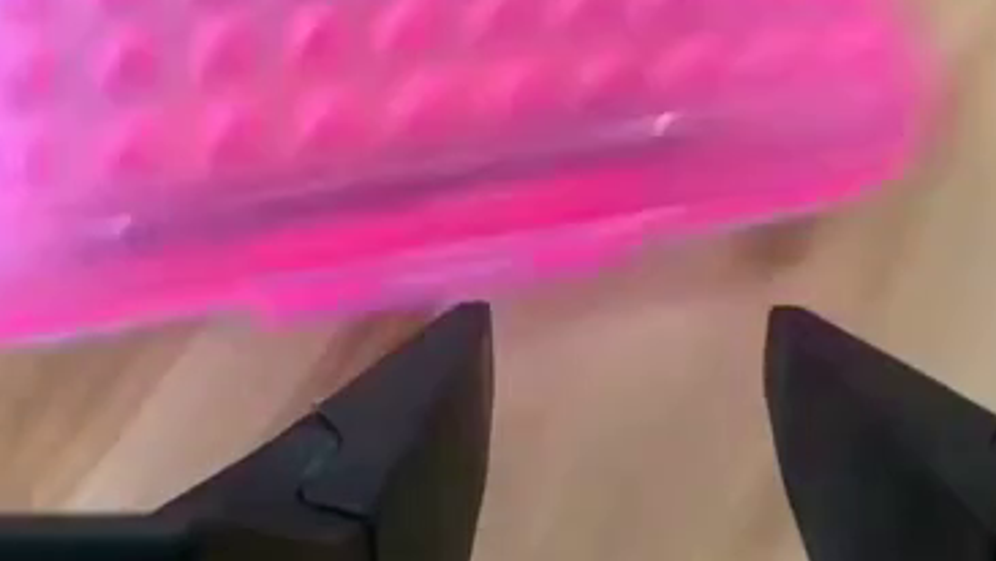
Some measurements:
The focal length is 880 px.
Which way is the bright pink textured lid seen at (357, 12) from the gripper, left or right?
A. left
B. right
A
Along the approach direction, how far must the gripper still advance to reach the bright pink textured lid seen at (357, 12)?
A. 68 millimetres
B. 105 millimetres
A
